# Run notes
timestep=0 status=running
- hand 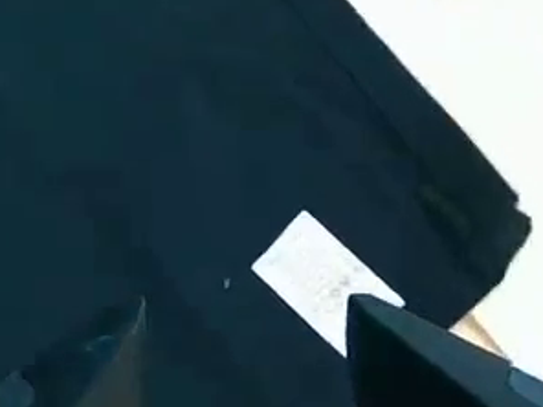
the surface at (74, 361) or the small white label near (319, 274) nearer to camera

The surface at (74, 361)

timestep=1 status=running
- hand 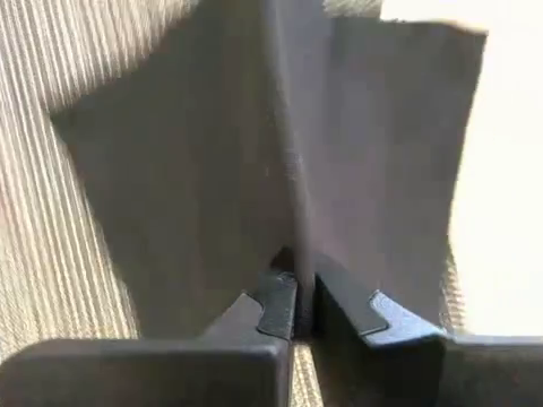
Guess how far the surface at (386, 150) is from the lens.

Around 26.7 centimetres

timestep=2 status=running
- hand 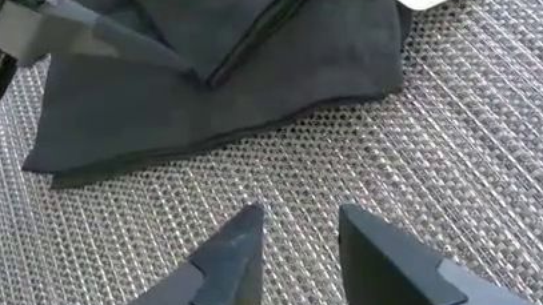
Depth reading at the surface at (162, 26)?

Around 26.5 centimetres

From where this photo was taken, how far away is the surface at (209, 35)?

Around 25.0 centimetres

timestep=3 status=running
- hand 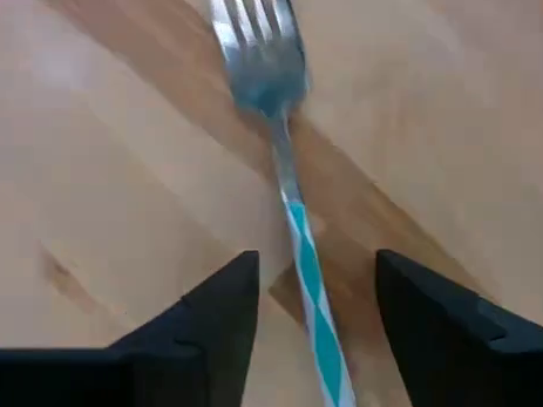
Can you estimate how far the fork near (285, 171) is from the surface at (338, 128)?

Around 2.0 centimetres

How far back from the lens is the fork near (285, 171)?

Around 11.5 centimetres

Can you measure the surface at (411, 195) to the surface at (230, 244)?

Around 5.7 centimetres

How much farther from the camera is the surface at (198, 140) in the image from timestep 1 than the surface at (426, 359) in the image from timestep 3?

20.2 centimetres

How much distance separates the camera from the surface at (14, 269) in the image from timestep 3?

Around 13.9 centimetres

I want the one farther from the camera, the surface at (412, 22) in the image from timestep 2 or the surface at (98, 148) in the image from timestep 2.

The surface at (98, 148) in the image from timestep 2

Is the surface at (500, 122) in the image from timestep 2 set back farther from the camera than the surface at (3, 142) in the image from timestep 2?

No

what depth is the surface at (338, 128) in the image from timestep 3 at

Around 11.2 centimetres

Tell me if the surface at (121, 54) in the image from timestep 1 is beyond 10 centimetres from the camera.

Yes

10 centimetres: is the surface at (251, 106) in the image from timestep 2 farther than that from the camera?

Yes

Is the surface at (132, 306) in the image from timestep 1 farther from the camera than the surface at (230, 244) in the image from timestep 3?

Yes

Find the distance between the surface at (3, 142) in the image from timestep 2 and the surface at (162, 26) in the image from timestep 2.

Around 14.9 centimetres

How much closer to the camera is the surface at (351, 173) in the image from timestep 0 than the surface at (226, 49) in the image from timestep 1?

8.4 centimetres

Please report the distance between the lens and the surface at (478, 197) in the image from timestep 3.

Around 10.4 centimetres

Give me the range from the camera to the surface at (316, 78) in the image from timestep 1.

Around 27.1 centimetres

